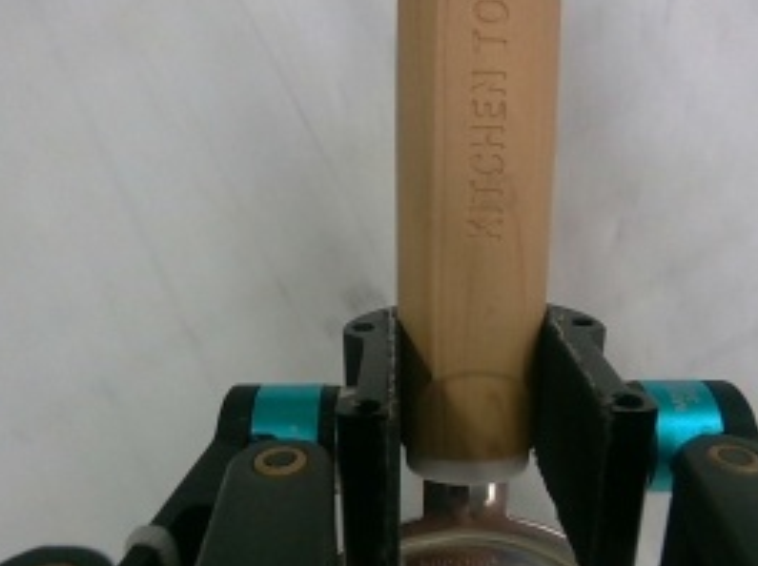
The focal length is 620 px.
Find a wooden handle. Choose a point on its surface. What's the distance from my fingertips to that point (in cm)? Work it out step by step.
Where the fingertips would meet: at (451, 373), depth ≈ 11.2 cm
Wooden handle: at (476, 38), depth ≈ 8.7 cm
Ahead = object depth - fingertip depth = 8.7 - 11.2 = -2.5 cm
Right of the fingertips ≈ 0.1 cm
Down from the fingertips ≈ -4.8 cm
Straight-line distance = √(ahead² + right² + down²) = √((-2.5)² + 0.1² + (-4.8)²) = 5.4 cm
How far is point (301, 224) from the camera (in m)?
0.145
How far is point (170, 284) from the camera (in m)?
0.147
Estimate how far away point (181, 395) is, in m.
0.143
